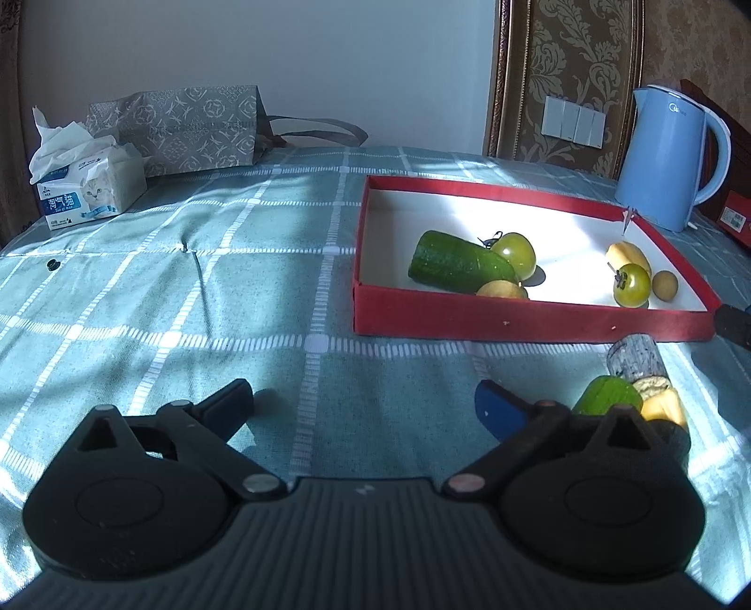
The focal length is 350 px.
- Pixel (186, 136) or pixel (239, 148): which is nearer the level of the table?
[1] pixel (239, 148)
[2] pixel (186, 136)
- 1
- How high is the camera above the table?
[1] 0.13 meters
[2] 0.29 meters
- 1
